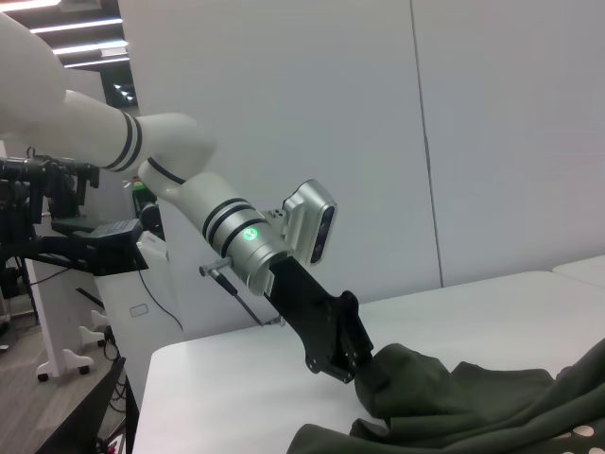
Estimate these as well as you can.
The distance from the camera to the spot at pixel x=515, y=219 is 93.0 cm.
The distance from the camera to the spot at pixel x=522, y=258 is 94.0 cm.
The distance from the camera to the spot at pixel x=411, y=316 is 78.6 cm.
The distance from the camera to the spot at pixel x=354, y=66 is 84.5 cm.
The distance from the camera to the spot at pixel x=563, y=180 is 93.6 cm.
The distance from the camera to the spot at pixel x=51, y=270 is 333.6 cm.
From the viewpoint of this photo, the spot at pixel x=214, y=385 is 65.1 cm away.
